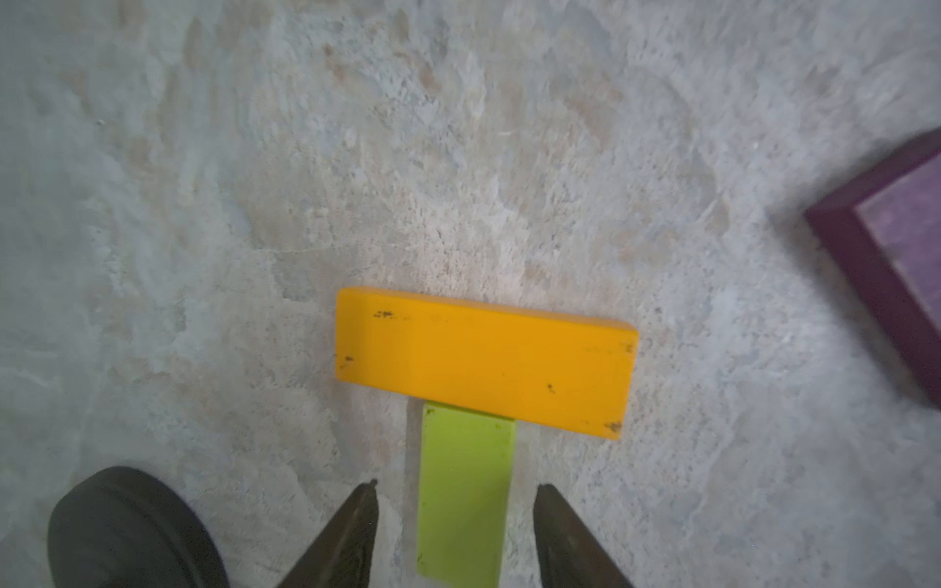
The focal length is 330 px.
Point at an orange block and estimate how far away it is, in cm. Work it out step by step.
Location: (534, 366)
Endpoints: (336, 324), (629, 382)
Apparent size = sqrt((629 - 336)^2 + (382 - 324)^2) = 299 px
Physical size: about 8.8 cm
Depth = focal length * physical size / apparent size = 330 * 8.8 / 299 = 9.7 cm
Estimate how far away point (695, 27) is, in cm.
8.4
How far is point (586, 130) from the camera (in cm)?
9.3
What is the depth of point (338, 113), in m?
0.111
